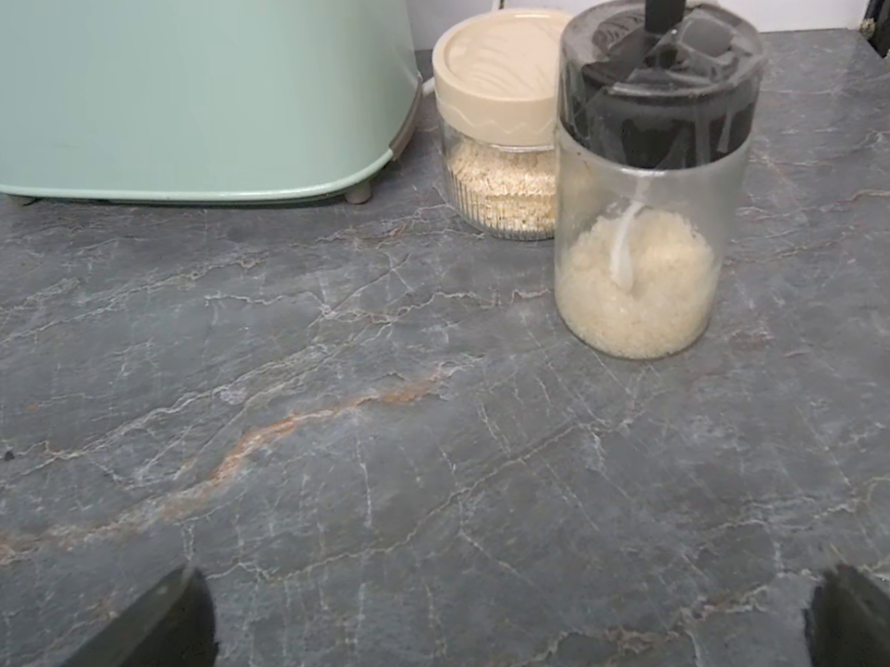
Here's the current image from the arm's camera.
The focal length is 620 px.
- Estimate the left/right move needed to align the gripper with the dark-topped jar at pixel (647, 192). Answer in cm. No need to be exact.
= right 4
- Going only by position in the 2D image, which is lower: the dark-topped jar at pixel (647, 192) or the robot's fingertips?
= The robot's fingertips.
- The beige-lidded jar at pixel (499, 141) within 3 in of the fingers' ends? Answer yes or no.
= No.
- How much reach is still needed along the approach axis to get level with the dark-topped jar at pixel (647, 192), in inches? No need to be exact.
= 5
